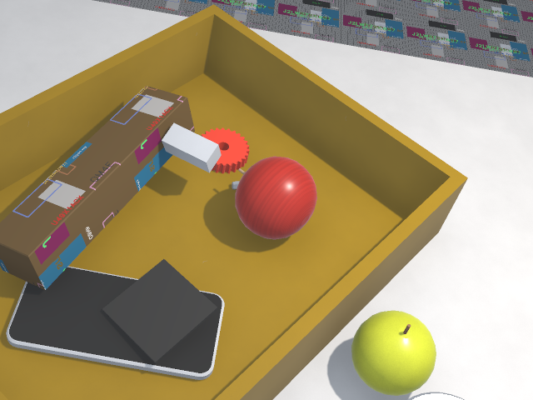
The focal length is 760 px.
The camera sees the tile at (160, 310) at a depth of 57cm.
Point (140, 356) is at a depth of 55cm.
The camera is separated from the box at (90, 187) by 59cm.
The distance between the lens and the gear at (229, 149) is 70cm.
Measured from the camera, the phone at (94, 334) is 56cm away.
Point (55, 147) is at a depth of 66cm.
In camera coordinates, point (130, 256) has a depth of 62cm.
